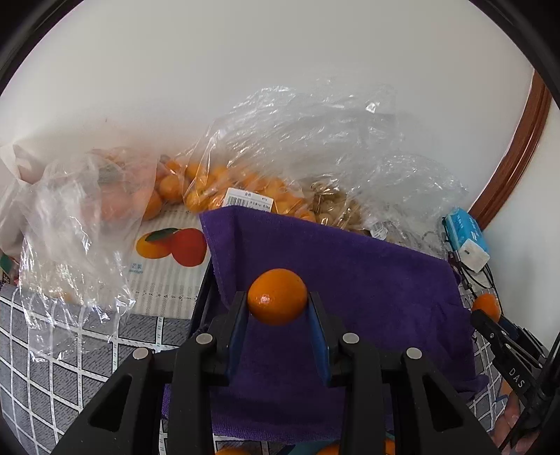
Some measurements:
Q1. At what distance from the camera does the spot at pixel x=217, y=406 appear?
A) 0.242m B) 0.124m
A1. B

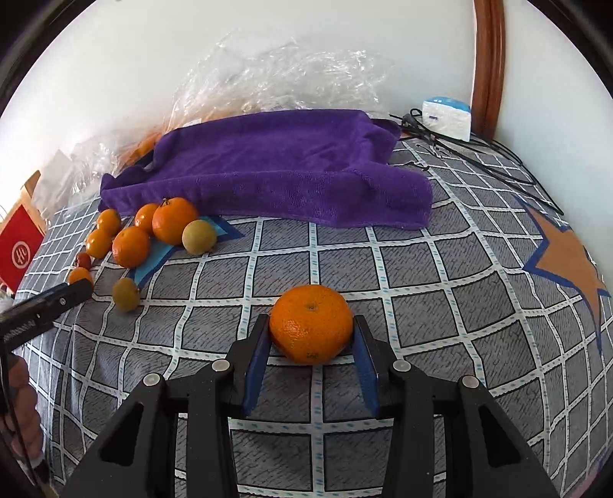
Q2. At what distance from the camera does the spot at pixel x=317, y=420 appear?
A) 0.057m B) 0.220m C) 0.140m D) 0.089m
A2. D

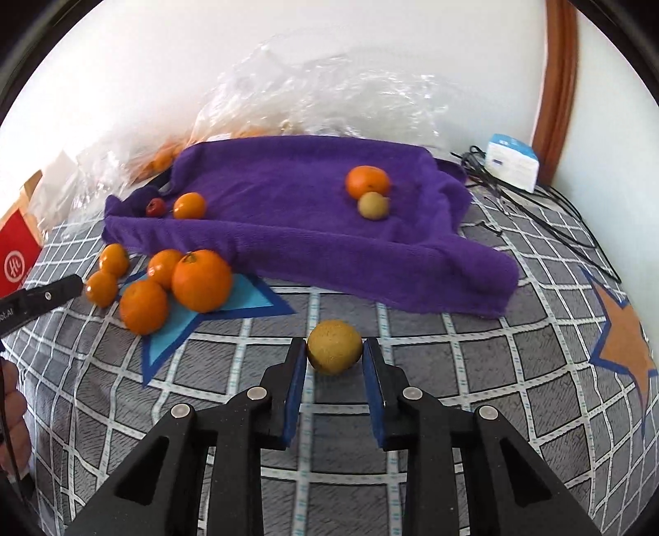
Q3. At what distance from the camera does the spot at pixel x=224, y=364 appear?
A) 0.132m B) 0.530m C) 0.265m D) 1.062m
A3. A

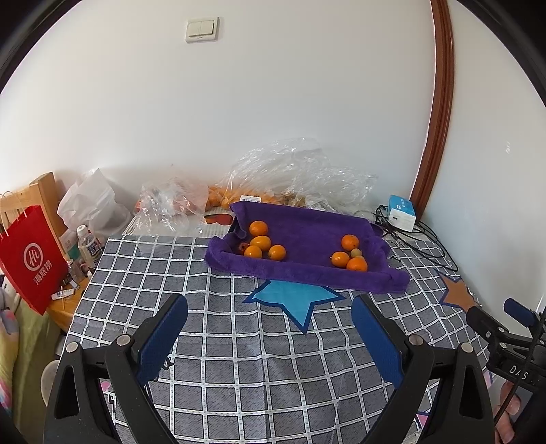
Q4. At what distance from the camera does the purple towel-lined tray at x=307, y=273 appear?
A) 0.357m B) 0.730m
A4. A

